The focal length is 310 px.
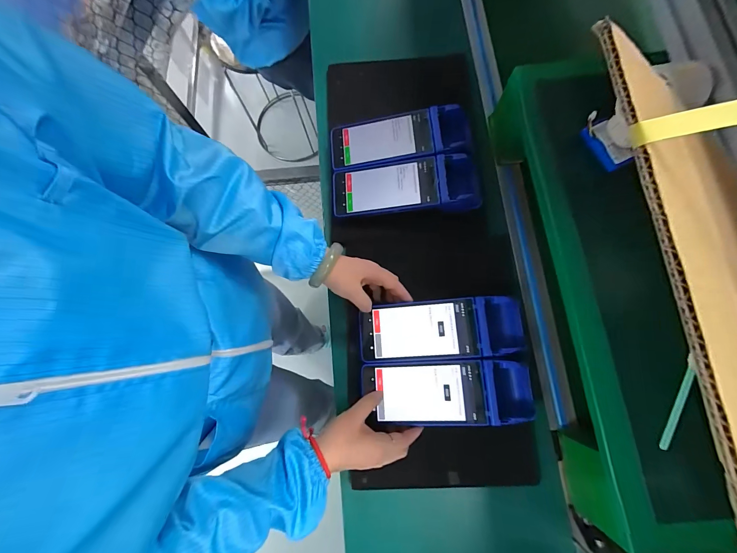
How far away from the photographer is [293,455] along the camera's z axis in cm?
33.8

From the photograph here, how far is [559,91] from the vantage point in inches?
16.98

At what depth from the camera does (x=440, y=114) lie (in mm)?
489

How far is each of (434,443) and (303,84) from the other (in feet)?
3.418

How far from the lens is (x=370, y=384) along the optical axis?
428 millimetres

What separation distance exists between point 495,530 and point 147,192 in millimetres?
605

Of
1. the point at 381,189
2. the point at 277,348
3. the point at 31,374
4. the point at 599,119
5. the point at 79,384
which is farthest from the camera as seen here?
the point at 277,348

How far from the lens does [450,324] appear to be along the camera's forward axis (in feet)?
1.397

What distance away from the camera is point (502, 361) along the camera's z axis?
0.397 m

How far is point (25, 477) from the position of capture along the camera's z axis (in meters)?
0.152

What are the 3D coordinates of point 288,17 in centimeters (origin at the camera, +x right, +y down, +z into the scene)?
(-20.5, -66.1, 79.3)

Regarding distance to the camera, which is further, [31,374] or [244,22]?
[244,22]

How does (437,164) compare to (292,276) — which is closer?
(292,276)

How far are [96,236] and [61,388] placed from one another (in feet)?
0.299

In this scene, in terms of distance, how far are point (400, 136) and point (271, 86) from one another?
116.8 cm

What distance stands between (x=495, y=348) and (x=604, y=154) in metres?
0.279

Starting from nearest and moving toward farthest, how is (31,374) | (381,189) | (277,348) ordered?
(31,374), (381,189), (277,348)

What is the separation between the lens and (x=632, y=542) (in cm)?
31.2

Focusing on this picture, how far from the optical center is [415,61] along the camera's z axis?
1.854ft

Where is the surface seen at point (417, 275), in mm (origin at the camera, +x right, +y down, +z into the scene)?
(79, -1, 505)

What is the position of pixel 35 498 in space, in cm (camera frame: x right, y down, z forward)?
(-16.5, 11.0, 15.4)

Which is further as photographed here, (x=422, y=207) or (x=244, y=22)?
(x=244, y=22)

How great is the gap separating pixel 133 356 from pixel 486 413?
0.374 m
